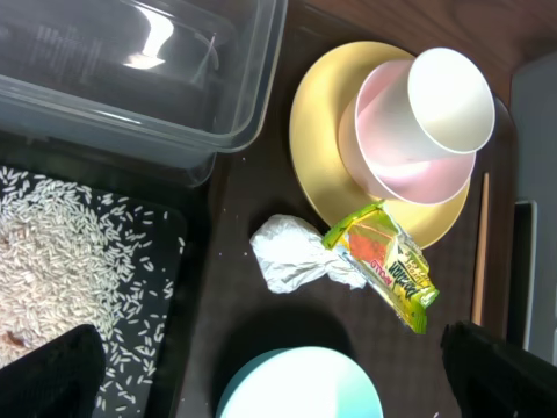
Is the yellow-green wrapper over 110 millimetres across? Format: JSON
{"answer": false}
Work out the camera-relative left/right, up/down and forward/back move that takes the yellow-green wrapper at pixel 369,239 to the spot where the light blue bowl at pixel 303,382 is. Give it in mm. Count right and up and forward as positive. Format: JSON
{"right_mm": -49, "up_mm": -104, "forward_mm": -5}
